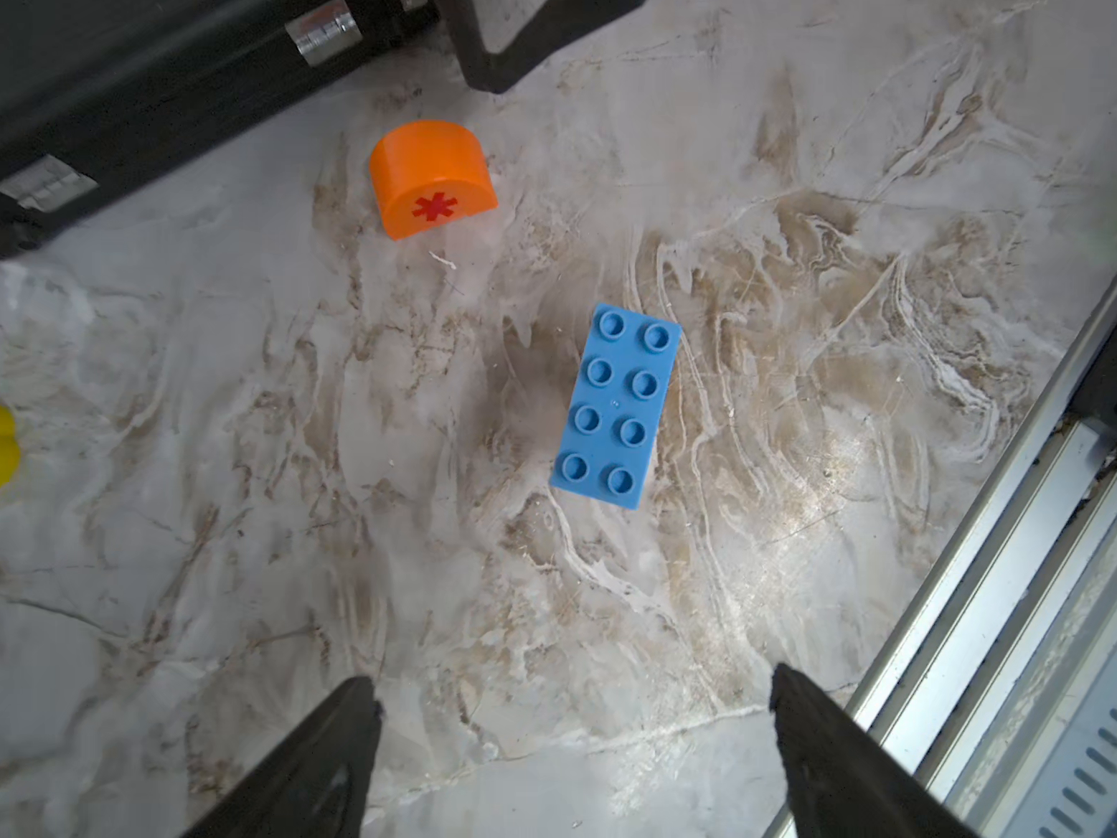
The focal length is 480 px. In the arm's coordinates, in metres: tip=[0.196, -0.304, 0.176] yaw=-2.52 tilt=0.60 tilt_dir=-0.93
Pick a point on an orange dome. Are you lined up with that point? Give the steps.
Orange dome: at (432, 179)
Where the gripper would land if lowered vertically: (579, 565)
Gap right in the image ≈ -0.072 m
Gap up in the image ≈ 0.183 m
Image right, in the arm's axes = (cos(yaw), sin(yaw)) = (cos(-2.52), sin(-2.52)) = (-0.813, -0.582)
Image up, in the arm's axes = (-sin(yaw), cos(yaw)) = (0.582, -0.813)
Move = gap right · image right + gap up · image up = -0.072 · (-0.813, -0.582) + 0.183 · (0.582, -0.813) = (0.165, -0.107) m
Target = tip + move = (0.196, -0.304) + (0.165, -0.107) = (0.361, -0.411) m
Distance to move = √(0.165² + (-0.107)²) = 0.197 m
Lined up (within 0.02 m)? 0.197 ≥ 0.02, so no
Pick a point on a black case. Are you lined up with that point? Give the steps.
Black case: at (80, 74)
Where the gripper would land if lowered vertically: (579, 565)
Gap right in the image ≈ -0.227 m
Gap up in the image ≈ 0.218 m
Image right, in the arm's axes = (cos(yaw), sin(yaw)) = (cos(-2.52), sin(-2.52)) = (-0.813, -0.582)
Image up, in the arm's axes = (-sin(yaw), cos(yaw)) = (0.582, -0.813)
Move = gap right · image right + gap up · image up = -0.227 · (-0.813, -0.582) + 0.218 · (0.582, -0.813) = (0.311, -0.045) m
Target = tip + move = (0.196, -0.304) + (0.311, -0.045) = (0.507, -0.349) m
Distance to move = √(0.311² + (-0.045)²) = 0.314 m
Lined up (within 0.02 m)? 0.314 ≥ 0.02, so no
